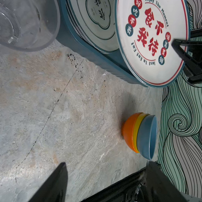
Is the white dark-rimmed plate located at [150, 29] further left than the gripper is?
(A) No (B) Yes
A
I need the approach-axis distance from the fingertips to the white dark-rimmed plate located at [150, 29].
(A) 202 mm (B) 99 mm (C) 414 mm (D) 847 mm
A
